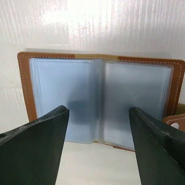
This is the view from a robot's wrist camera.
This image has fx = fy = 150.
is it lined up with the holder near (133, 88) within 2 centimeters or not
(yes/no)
no
